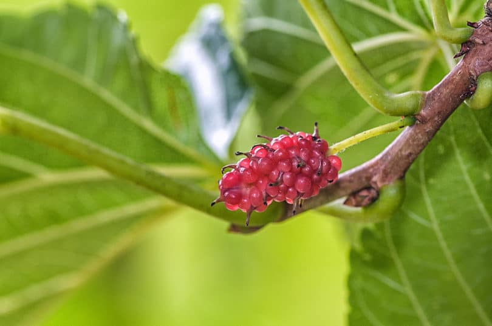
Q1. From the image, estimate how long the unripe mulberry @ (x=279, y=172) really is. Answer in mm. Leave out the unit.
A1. 22

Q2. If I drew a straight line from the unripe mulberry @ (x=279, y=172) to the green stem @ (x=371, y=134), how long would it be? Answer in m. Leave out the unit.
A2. 0.017

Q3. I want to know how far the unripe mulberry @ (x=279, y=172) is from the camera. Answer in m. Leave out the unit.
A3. 0.157

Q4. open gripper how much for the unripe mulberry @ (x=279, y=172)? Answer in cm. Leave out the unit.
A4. 1.4

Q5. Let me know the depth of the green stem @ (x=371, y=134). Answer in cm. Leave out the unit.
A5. 16.0

